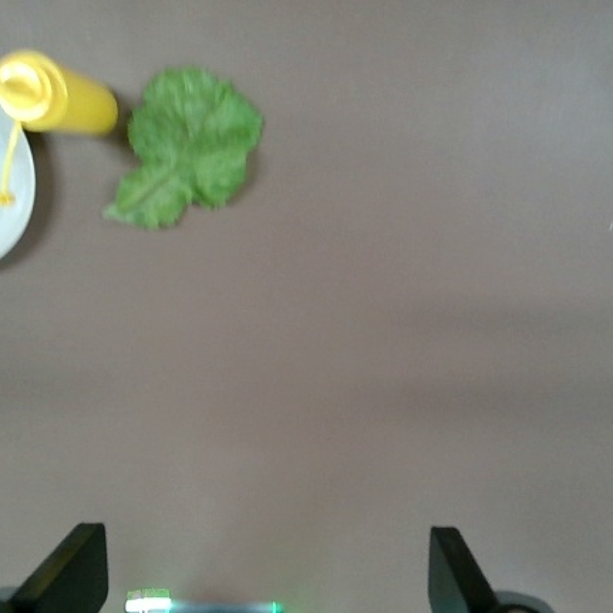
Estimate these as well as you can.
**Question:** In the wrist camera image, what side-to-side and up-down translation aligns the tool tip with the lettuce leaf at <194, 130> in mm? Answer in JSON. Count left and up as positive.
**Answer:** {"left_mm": 91, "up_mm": 210}

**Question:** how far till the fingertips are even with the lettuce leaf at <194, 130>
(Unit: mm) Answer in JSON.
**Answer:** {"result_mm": 364}

